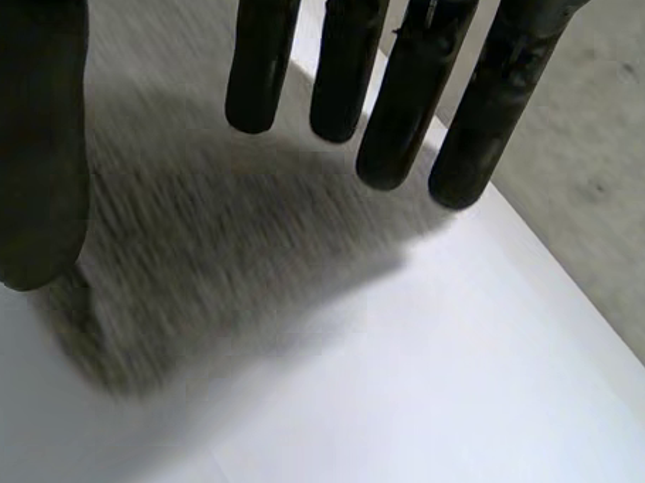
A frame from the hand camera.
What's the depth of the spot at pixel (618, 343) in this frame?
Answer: approximately 22.5 inches
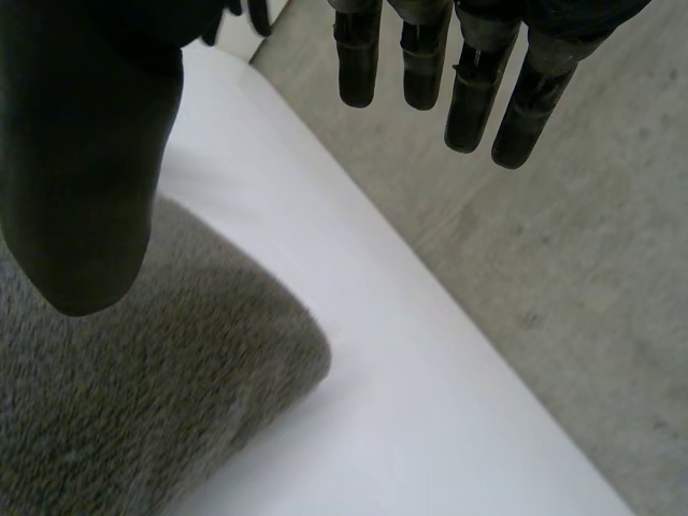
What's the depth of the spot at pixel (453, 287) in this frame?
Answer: approximately 27.6 inches
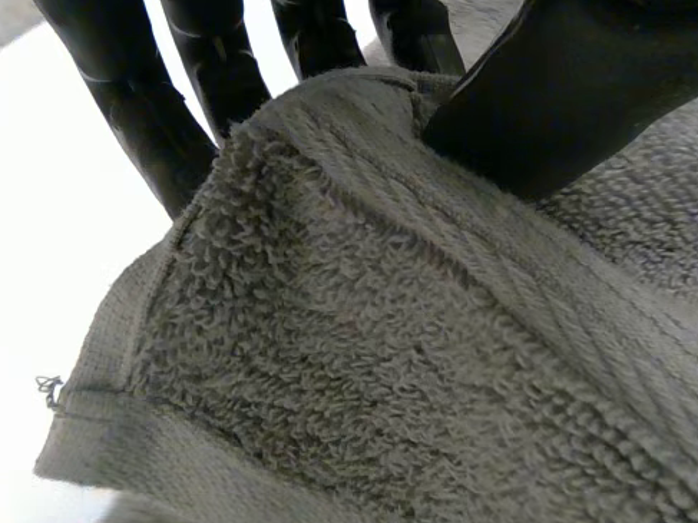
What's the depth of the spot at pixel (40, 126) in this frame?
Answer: approximately 15.4 inches
